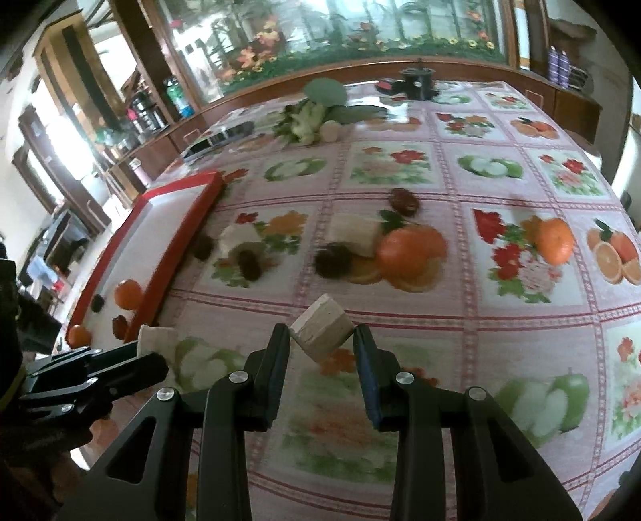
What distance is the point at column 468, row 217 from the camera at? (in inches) 7 inches
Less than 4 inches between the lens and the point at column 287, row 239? No
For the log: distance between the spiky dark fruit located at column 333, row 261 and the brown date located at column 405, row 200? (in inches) 3 inches
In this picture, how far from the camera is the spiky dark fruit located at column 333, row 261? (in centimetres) 17 centimetres
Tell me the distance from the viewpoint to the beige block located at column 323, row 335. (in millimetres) 111 millimetres
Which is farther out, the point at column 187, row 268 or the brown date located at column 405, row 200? The point at column 187, row 268
